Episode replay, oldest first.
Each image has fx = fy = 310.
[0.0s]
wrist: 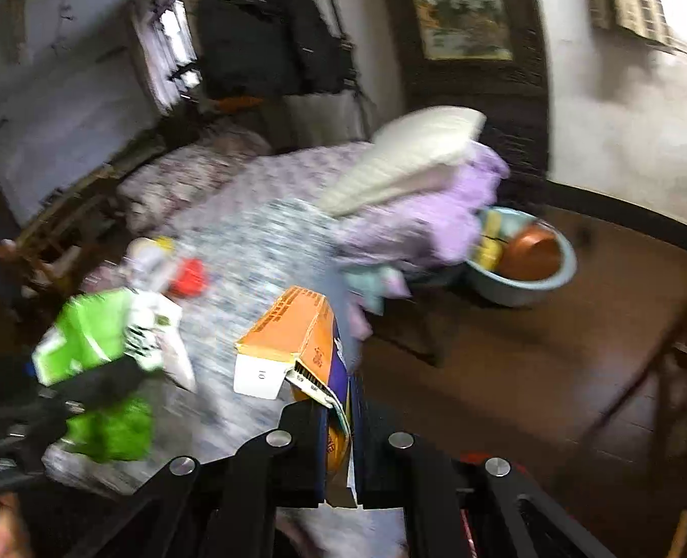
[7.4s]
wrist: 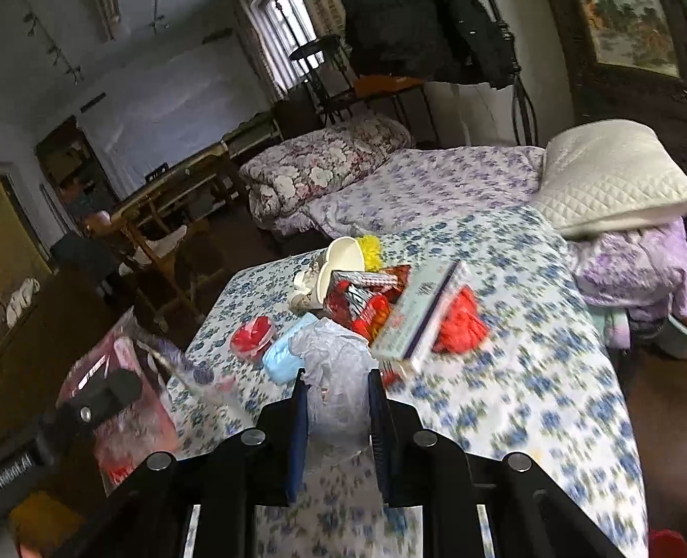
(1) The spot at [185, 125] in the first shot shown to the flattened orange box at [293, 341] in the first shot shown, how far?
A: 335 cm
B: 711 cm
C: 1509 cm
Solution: A
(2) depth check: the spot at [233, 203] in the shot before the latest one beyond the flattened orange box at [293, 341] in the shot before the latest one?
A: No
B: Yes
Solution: B
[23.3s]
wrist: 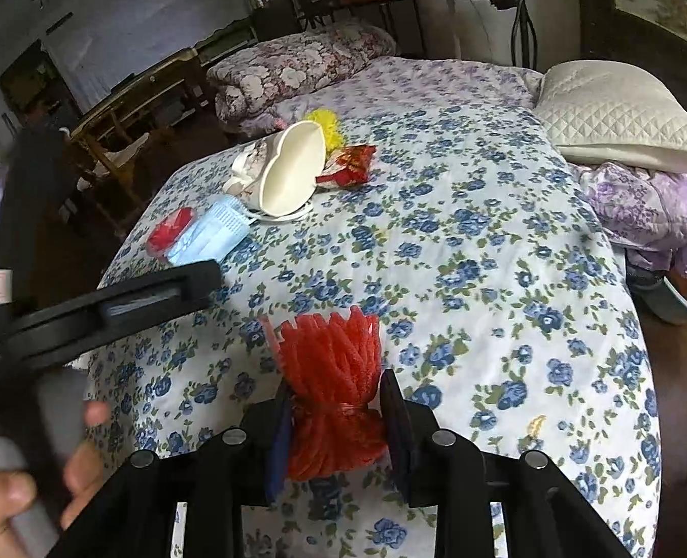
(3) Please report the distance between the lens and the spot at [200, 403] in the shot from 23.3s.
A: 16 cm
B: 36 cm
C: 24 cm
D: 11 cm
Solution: A
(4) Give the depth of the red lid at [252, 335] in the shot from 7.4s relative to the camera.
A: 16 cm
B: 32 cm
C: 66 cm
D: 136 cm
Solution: B
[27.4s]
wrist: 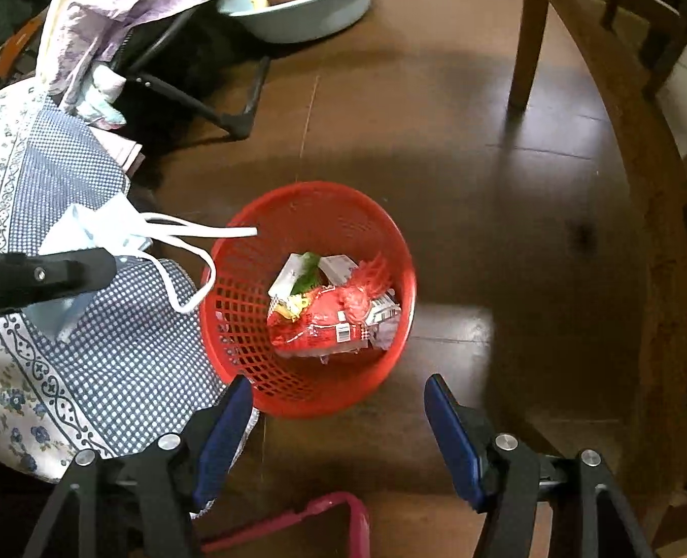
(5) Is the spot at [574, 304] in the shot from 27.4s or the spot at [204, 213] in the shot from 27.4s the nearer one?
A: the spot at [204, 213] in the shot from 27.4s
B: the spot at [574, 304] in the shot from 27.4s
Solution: B
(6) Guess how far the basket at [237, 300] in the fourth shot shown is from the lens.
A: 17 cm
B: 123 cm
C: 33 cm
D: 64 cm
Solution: C
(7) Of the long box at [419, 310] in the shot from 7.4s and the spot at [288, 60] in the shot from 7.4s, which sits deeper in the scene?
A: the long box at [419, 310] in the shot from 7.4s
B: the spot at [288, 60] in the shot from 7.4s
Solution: B
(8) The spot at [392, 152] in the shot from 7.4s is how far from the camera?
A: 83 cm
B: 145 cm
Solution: B
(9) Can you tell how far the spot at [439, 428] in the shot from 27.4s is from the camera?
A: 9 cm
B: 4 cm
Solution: A
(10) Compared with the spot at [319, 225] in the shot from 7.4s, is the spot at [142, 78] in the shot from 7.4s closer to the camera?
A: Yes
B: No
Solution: B
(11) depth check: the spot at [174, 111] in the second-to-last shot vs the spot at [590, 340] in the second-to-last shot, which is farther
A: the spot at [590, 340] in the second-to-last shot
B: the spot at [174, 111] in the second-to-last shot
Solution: B
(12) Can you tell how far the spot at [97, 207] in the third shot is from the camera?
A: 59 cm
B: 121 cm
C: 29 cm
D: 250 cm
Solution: B
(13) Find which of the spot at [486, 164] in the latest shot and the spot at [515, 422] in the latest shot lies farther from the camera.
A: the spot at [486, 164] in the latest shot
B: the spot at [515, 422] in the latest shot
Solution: A
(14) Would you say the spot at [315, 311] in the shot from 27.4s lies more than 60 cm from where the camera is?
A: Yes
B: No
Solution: B
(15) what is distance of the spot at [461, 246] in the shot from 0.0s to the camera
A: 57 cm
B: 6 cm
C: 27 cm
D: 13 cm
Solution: A
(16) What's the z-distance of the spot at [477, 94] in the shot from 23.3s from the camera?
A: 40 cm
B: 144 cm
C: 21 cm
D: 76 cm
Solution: D
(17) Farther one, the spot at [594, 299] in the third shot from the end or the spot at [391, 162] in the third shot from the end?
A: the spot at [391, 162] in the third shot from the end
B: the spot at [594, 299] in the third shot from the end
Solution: A
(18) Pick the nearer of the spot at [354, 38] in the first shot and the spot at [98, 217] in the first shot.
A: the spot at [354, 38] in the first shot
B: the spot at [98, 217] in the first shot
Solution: A
